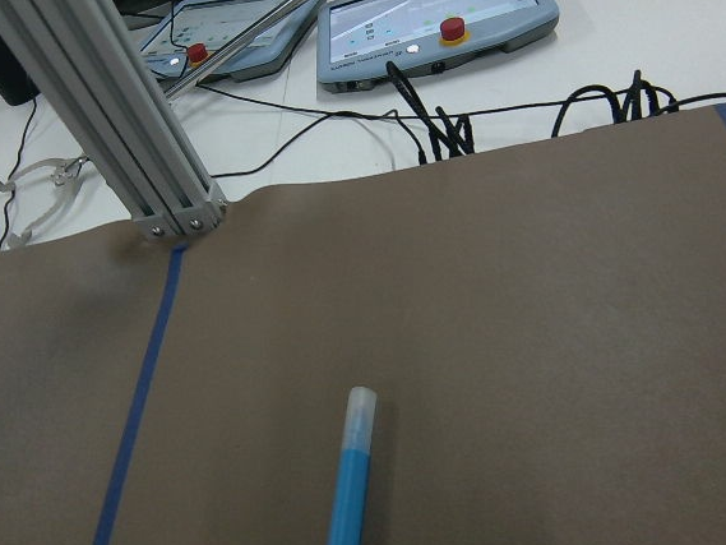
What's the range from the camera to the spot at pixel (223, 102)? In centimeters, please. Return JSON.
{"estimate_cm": 81.7}
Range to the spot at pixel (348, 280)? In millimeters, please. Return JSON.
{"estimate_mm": 397}
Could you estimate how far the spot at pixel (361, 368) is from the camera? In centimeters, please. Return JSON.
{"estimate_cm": 34.9}
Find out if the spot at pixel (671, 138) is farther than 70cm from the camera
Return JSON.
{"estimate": false}
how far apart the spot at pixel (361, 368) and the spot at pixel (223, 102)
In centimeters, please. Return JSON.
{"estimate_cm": 58.5}
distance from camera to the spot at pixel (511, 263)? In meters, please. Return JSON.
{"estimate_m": 0.370}
